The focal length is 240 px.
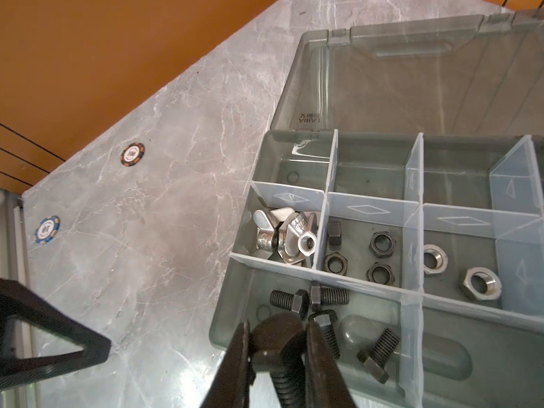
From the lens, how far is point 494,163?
208 mm

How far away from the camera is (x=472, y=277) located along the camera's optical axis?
0.20 m

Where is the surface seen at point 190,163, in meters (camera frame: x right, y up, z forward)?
(-0.113, 0.053, 0.334)

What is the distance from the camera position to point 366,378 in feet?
0.63

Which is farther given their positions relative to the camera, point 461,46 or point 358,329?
point 461,46

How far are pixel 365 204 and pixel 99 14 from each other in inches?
18.59

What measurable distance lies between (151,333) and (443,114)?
39.1 cm

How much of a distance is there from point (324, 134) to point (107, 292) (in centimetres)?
30.3

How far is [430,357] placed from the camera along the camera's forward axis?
0.18 m

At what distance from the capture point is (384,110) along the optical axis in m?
0.28

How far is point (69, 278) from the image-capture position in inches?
12.38

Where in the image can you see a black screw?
[286, 382]

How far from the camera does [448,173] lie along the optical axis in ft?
0.76

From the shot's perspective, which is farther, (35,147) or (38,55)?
(35,147)

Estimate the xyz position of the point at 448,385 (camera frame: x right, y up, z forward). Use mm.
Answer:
(133, -128, 176)

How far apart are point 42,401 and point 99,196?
228mm

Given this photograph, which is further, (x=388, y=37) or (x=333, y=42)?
(x=333, y=42)

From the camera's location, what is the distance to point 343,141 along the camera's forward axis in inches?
9.27
